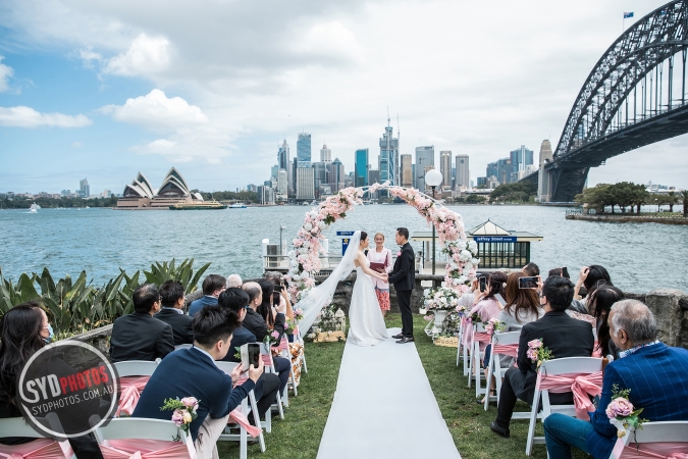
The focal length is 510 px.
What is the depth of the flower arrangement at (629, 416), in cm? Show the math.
Edges: (613, 384), (635, 442)
True size ≈ 34.5 cm
Apparent size = √((635 - 613)² + (442 - 384)²) = 62 px
Distance from the camera = focal length × true size / apparent size = 510 × 34.5 / 62 = 283.8 cm
